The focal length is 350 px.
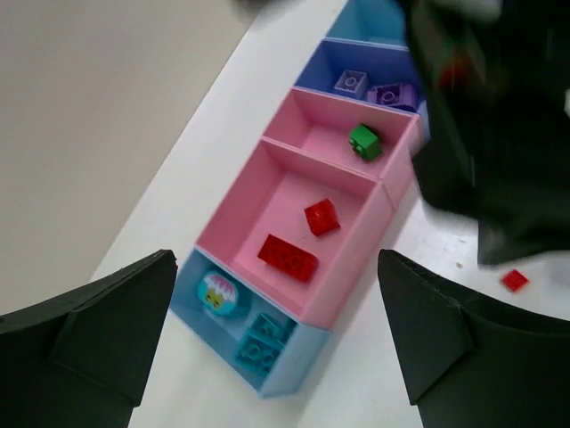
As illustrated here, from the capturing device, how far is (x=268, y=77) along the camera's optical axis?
0.565 m

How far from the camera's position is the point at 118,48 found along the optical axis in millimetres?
484

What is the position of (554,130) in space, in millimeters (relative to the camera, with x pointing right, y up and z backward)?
(70, 23, -90)

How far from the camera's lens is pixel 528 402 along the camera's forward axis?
6.1 centimetres

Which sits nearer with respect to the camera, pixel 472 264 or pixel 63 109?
pixel 472 264

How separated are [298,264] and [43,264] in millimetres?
394

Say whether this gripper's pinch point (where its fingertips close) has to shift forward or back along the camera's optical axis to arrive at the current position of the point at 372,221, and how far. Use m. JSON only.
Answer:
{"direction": "forward", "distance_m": 0.195}

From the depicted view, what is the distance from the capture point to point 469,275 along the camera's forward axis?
328mm

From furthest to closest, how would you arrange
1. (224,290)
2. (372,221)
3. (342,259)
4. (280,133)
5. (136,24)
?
(136,24) → (280,133) → (224,290) → (372,221) → (342,259)

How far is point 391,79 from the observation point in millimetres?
427

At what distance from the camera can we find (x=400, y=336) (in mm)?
122

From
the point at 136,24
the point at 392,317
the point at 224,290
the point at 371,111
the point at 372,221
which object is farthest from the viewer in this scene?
the point at 136,24

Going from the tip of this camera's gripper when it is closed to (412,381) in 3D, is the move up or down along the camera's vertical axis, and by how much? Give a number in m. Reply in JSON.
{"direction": "down", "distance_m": 0.036}

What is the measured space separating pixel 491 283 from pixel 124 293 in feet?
1.047

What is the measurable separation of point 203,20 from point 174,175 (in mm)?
257

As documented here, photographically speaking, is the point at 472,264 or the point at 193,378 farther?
the point at 193,378

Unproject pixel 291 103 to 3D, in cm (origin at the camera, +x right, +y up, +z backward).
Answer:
(0.5, 14.3, -43.3)

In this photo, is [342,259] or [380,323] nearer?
[342,259]

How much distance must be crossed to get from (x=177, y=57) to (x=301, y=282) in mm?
414

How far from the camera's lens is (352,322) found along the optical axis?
1.186 ft

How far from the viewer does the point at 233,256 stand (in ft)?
1.482

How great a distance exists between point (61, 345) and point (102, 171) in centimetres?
51.7

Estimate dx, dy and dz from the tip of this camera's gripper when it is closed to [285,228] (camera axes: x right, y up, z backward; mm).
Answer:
(3, 4, -287)

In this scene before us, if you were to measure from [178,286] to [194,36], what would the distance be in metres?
0.410

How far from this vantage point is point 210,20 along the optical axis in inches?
22.70

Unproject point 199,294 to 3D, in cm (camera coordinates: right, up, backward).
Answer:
(-10.6, -9.1, -41.7)

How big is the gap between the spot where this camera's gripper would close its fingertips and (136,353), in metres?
0.063
